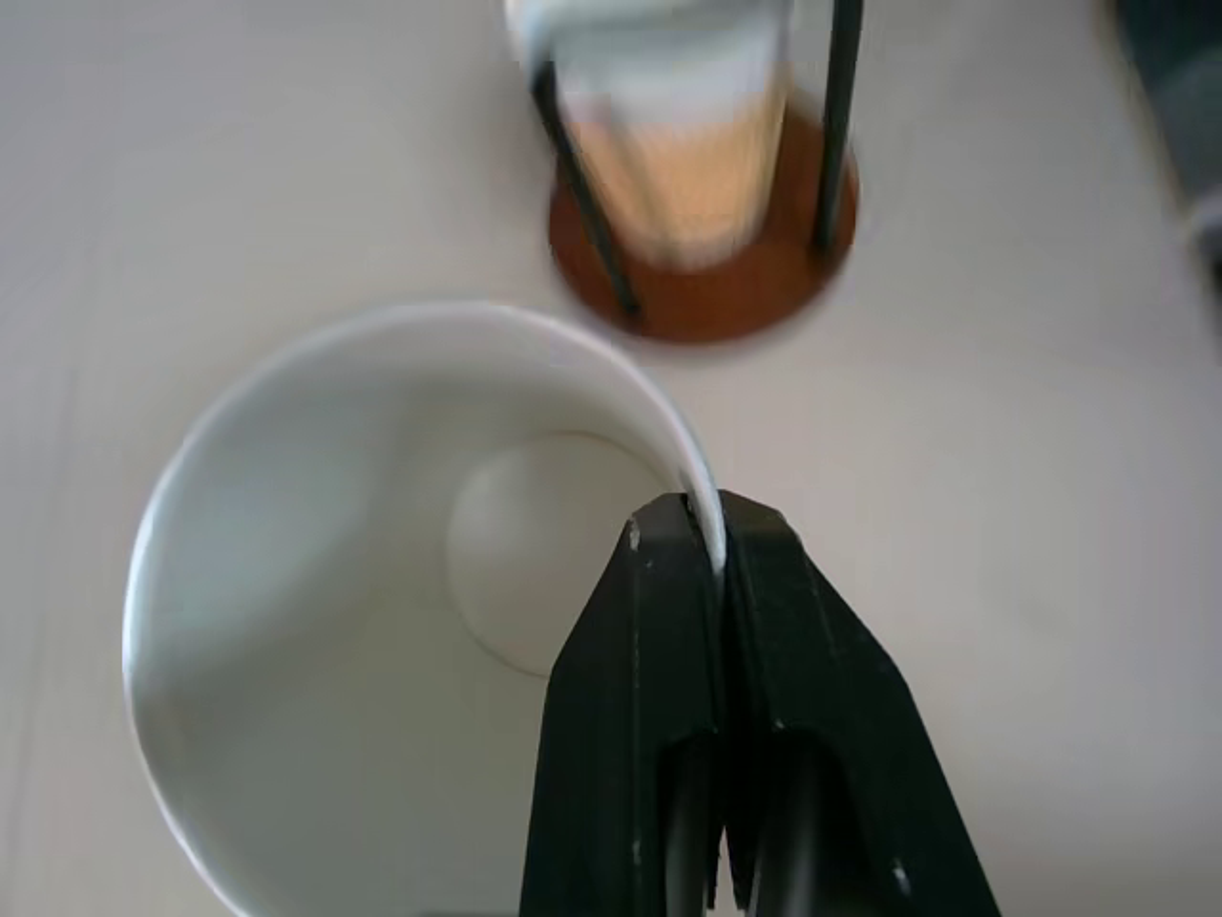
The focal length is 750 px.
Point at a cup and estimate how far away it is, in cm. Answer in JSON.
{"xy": [673, 96], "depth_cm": 16.7}
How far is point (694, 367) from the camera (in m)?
0.24
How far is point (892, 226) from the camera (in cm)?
24.1
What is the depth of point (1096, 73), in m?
0.24
